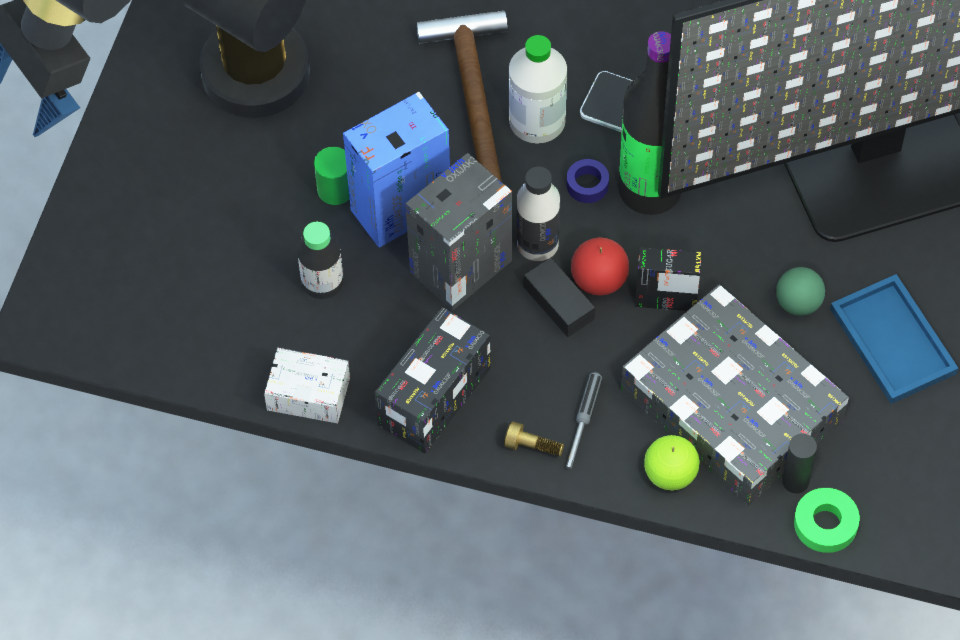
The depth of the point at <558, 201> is 317 cm.
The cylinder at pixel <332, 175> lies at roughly 324 cm from the camera.
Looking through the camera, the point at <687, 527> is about 308 cm away.
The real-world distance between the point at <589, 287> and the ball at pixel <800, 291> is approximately 24 cm.
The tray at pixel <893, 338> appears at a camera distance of 319 cm.
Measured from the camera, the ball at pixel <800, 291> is 317 cm away.
